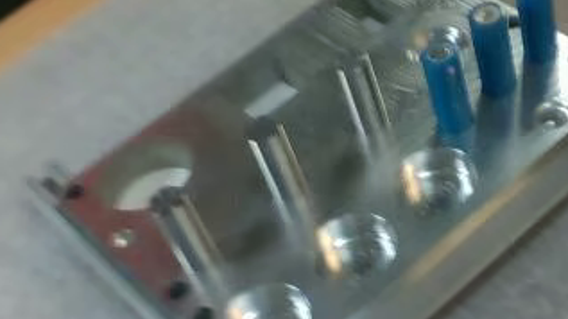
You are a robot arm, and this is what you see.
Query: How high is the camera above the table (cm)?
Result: 43.7
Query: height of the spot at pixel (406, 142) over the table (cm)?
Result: 5.7
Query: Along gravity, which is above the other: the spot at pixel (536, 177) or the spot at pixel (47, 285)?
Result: spot at pixel (536, 177)
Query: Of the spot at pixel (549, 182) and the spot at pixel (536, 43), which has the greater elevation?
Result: spot at pixel (536, 43)
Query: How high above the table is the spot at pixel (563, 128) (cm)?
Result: 5.6
